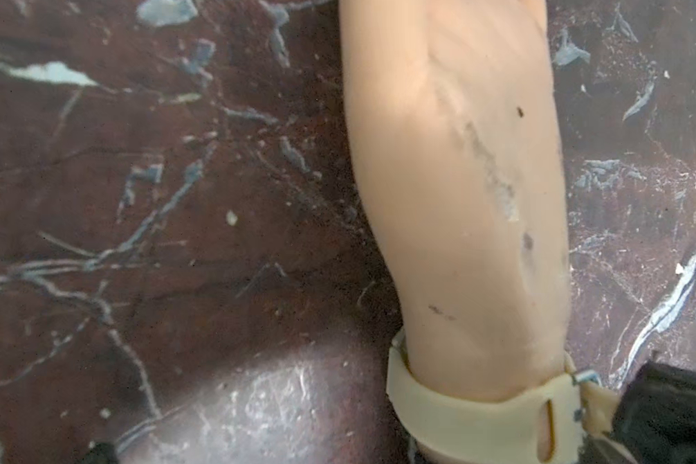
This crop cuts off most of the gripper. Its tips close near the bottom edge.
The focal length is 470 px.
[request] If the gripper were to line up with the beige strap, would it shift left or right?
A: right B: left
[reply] A
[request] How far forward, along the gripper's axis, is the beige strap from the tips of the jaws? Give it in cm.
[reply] 1.2 cm.
